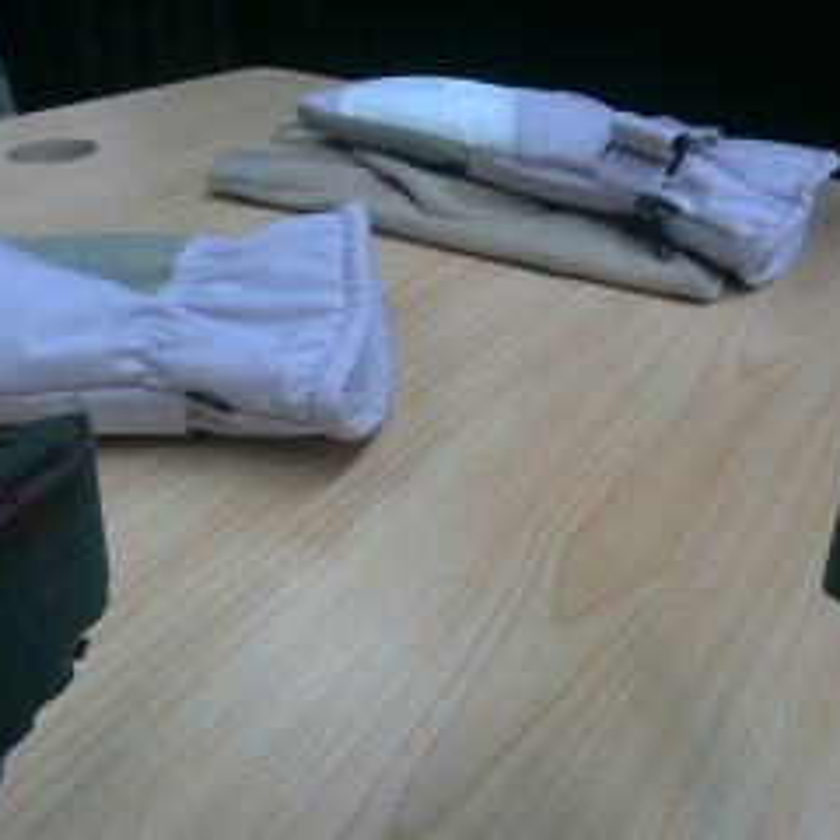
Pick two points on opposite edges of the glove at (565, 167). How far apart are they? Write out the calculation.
Real span ~ 23.2 cm
Edges: (299, 107), (807, 222)
Apparent span = sqrt((807 - 299)**2 + (222 - 107)**2) = 521 px
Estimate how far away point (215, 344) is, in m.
0.19
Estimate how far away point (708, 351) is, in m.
0.26
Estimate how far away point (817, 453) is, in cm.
21.5
